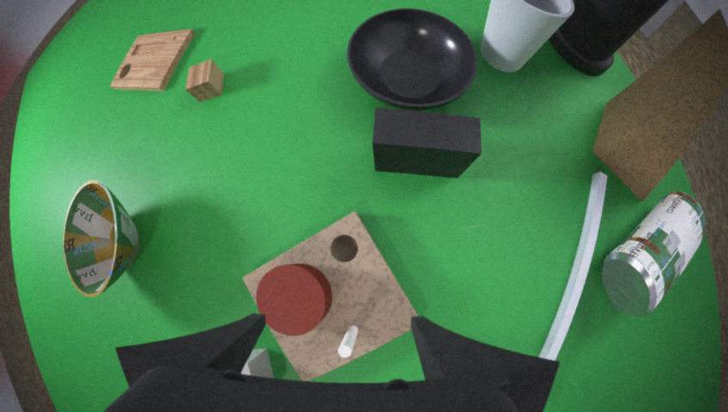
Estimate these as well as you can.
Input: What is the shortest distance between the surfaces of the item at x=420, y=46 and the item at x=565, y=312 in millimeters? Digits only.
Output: 145
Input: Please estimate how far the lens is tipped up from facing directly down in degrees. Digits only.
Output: 10
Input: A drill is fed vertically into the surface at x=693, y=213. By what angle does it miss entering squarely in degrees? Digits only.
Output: 25
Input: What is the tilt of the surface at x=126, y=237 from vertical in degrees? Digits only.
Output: 27
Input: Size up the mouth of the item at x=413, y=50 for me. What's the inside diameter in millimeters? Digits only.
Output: 101
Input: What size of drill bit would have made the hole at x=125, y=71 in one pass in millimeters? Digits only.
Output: 23
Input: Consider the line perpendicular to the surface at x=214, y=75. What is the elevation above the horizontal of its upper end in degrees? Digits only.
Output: 0
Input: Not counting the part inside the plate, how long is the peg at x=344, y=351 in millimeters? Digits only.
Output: 46
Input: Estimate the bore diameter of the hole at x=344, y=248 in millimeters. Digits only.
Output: 20
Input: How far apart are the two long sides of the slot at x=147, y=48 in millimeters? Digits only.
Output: 18
